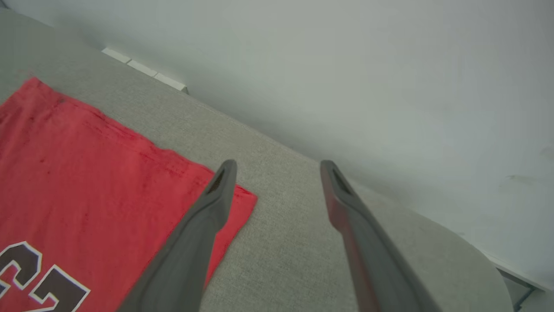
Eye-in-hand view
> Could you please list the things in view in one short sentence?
There is a cloth with printed characters, a grey surface, a pale wall, a small white strip by the wall and two gripper fingers.
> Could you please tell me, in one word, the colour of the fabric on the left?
Red
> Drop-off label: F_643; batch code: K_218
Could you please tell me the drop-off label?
It is F_643.
> The point at column 94, row 100 and the point at column 50, row 47: which is further from the camera? Reply in plain English.
Between the point at column 50, row 47 and the point at column 94, row 100, the one that lies farther from the camera is the point at column 50, row 47.
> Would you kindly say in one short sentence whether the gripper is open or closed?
The gripper is open.
